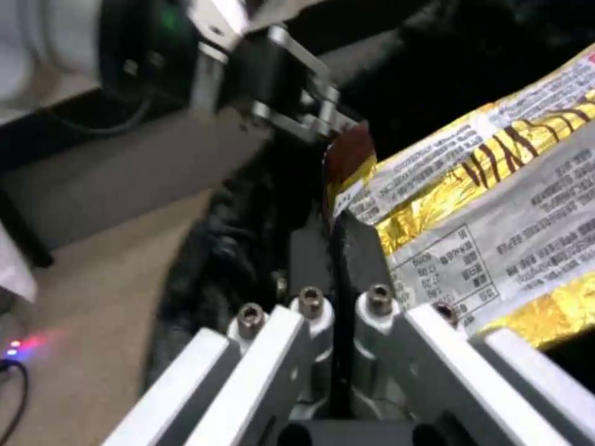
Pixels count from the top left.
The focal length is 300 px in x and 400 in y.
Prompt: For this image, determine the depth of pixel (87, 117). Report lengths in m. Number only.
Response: 0.569

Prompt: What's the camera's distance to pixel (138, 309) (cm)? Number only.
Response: 58.2

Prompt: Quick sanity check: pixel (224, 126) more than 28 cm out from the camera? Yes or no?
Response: yes

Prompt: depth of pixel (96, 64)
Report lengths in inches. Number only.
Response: 6.2

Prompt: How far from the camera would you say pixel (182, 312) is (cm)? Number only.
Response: 14.3

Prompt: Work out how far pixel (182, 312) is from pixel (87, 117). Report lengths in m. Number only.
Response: 0.578

